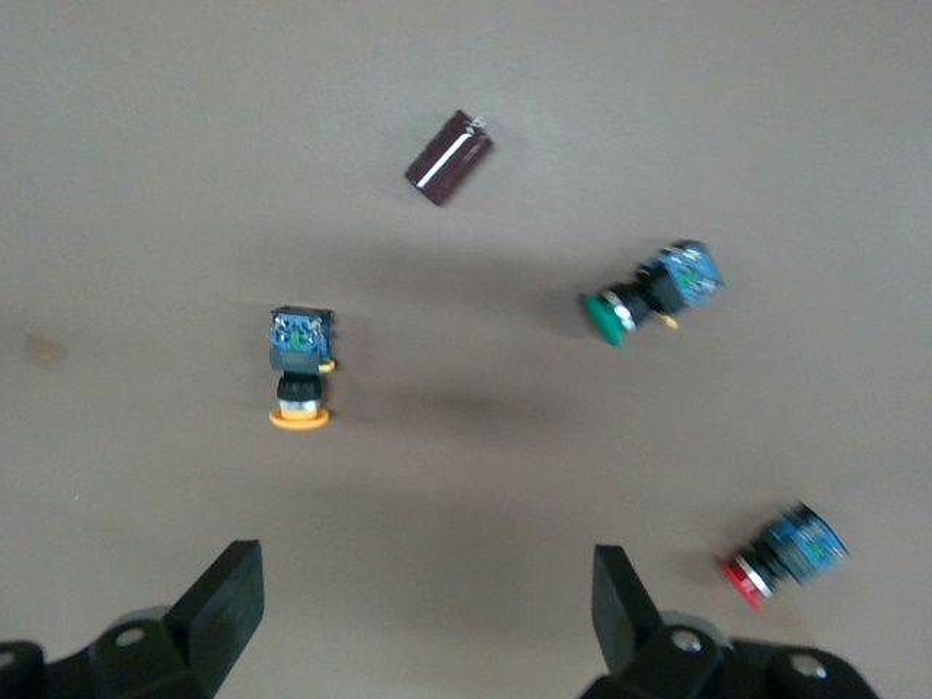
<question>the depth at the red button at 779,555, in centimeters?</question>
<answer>39.7cm.</answer>
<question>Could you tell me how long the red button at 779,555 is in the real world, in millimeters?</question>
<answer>78mm.</answer>
